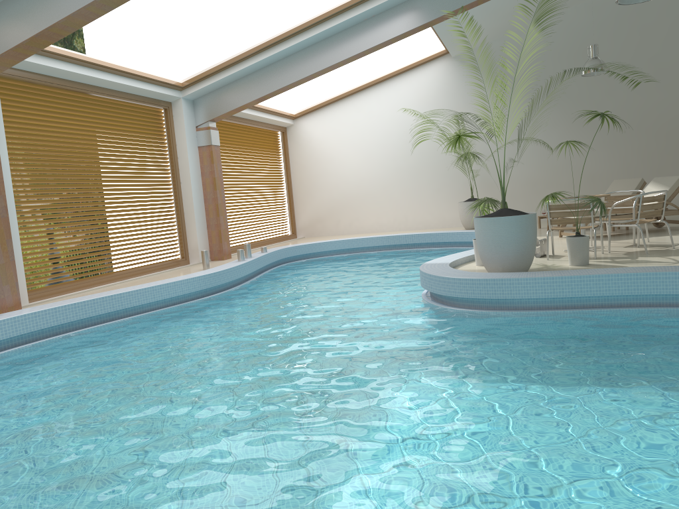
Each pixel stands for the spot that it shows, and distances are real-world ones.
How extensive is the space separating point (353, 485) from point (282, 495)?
1.01 ft

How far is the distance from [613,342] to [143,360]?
3809 millimetres

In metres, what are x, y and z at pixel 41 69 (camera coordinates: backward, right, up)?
(-7.80, -3.95, 2.46)

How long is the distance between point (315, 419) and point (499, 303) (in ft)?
9.98

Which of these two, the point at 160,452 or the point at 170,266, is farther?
the point at 170,266

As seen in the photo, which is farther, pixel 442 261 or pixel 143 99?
pixel 143 99

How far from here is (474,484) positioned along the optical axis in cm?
247

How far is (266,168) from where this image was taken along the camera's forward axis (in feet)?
49.9

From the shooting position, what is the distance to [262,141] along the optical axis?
1492cm

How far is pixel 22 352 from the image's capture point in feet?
19.1

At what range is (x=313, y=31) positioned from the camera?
9.82 m

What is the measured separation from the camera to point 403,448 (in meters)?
2.88

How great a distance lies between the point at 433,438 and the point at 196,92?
9198 mm

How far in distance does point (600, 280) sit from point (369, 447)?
344cm

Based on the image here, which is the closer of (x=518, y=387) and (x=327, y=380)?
(x=518, y=387)

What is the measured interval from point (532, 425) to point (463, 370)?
3.33 feet

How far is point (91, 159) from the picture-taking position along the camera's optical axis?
9133 mm

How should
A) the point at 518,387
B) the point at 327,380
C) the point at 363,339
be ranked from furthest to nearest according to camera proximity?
1. the point at 363,339
2. the point at 327,380
3. the point at 518,387

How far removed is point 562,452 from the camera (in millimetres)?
2686

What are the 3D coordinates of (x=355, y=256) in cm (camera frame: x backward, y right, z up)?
(-1241, 34, -3)

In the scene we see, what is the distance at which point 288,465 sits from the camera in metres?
2.80

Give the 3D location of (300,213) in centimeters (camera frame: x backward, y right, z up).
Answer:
(-1600, -106, 111)

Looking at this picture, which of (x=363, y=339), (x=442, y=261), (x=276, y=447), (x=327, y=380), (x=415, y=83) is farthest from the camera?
(x=415, y=83)
